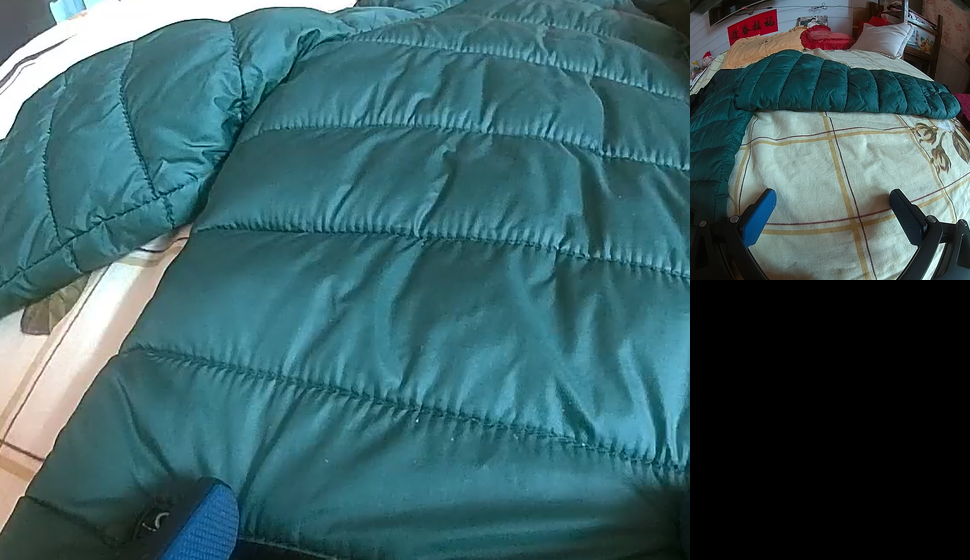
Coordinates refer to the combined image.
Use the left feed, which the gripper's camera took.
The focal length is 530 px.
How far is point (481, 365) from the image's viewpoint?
0.359 feet

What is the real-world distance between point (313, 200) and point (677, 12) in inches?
8.91

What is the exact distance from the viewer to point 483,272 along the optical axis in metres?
0.126

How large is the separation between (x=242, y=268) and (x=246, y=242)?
0.011m

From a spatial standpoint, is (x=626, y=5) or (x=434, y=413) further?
(x=626, y=5)

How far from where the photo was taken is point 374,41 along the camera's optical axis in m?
0.206

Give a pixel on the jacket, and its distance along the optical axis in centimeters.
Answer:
(466,232), 13.5 centimeters

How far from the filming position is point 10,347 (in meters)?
0.198

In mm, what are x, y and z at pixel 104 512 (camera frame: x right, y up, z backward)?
(-60, -51, -108)

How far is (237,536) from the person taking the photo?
101 millimetres

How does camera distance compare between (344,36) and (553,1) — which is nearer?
(344,36)

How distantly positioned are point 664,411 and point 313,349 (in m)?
0.080

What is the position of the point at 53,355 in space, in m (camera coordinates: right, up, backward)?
(-0.118, -0.025, -0.187)

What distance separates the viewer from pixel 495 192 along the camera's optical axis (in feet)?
0.466

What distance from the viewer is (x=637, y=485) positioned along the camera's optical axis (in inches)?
3.41

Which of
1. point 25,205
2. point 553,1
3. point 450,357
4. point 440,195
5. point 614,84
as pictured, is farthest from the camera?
point 553,1

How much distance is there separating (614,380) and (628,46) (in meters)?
0.168

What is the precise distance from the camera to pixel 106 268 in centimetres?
21.6
